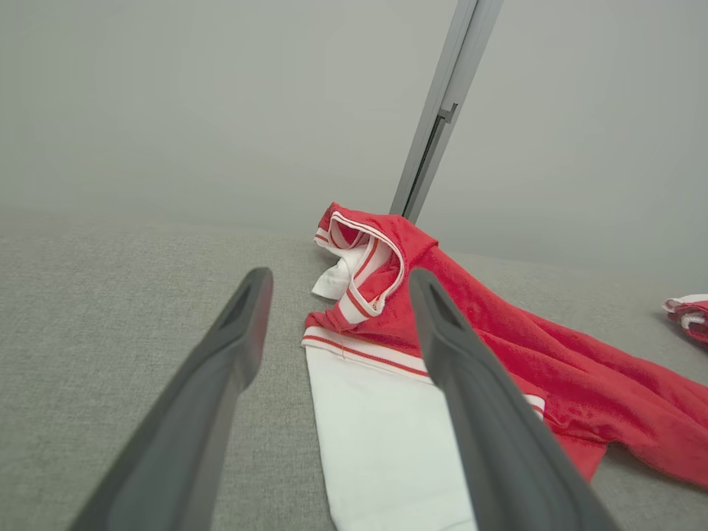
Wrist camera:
Q: From the viewpoint of this shot, is pixel (366,367) under 0.6m away?
A: Yes.
Q: Tell me how far into the scene pixel (388,153) sits, measured from the camera. Measure in metres.
A: About 0.661m.
Q: Need the farther of pixel (155,304) and pixel (619,227) from the camera.
A: Pixel (619,227).
Q: Find the depth of pixel (490,235). Measure in metres.
A: About 0.805m.
Q: Is pixel (591,459) or pixel (223,144) the nearer one?
A: Pixel (591,459).
Q: Work out how far pixel (490,235) is from pixel (366,367). Measure in metres.
A: About 0.642m.
Q: distance from pixel (223,144) to pixel (155,304) in metres?
A: About 0.425m.
